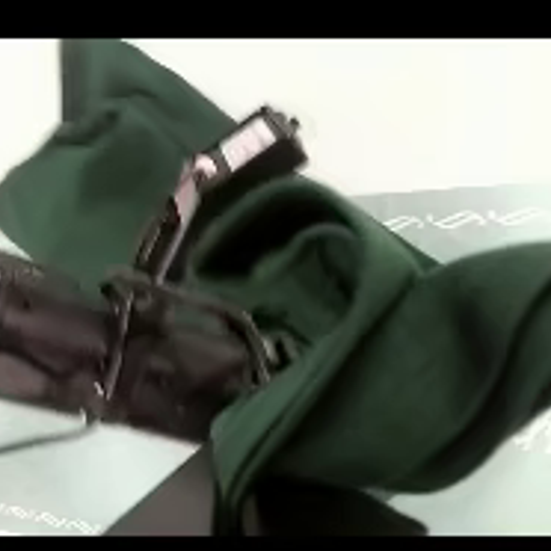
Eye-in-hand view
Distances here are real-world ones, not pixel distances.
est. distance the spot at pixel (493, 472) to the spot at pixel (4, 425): 40.4 centimetres
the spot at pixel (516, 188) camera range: 40.8 centimetres
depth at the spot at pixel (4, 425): 57.4 centimetres
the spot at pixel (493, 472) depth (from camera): 40.4 centimetres
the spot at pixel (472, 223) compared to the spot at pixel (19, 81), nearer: the spot at pixel (472, 223)
